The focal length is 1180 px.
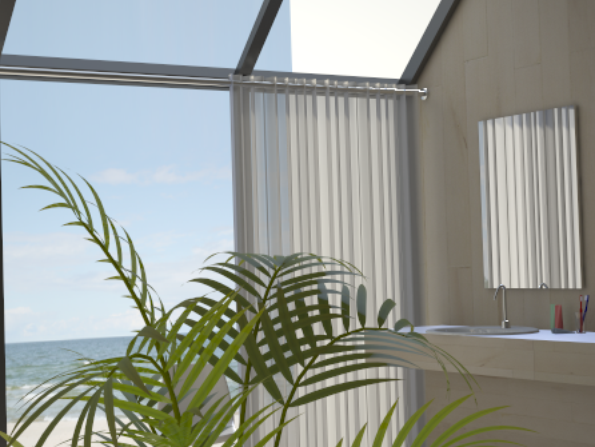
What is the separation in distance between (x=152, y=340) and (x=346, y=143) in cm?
491

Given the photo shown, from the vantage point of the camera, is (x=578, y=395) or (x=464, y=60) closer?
(x=578, y=395)

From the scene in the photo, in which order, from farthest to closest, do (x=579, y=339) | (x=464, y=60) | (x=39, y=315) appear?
(x=39, y=315) → (x=464, y=60) → (x=579, y=339)

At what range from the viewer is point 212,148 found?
1658 centimetres

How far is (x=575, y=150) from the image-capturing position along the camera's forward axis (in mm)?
5762

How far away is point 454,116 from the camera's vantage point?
6491 mm

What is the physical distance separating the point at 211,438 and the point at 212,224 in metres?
15.0

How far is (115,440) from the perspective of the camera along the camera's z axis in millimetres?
1208

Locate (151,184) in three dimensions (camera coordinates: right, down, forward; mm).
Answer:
(-2032, -539, 16318)

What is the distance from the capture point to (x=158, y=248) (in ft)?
53.5

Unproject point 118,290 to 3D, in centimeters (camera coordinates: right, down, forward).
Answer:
(-247, 92, 1613)

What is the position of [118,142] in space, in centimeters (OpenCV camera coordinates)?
(-249, -113, 1621)

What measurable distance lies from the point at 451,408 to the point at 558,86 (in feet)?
14.2

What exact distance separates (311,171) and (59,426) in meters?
10.5

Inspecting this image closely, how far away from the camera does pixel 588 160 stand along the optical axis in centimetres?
572

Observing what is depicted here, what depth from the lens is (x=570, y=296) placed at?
583 centimetres

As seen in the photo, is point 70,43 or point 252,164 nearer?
point 252,164

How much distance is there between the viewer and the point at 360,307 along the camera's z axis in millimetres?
2015

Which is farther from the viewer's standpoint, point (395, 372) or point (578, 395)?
point (395, 372)

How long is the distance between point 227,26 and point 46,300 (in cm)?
463

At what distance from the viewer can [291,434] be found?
6.11 meters

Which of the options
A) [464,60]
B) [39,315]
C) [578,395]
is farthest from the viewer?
[39,315]

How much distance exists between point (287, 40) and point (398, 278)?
35.5 feet
